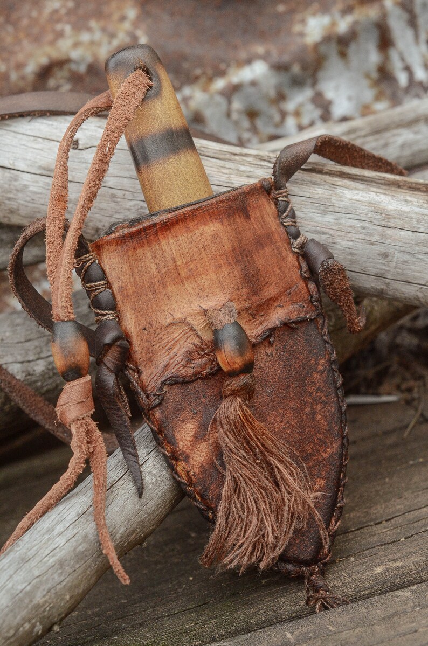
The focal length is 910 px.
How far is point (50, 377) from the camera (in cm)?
51.2
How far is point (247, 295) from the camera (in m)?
0.395
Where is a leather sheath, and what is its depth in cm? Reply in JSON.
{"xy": [185, 354], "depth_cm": 38.3}
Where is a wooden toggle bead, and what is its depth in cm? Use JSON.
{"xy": [70, 350], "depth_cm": 36.6}
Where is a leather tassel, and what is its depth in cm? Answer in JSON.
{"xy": [252, 467], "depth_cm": 37.2}
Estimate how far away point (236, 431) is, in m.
0.371
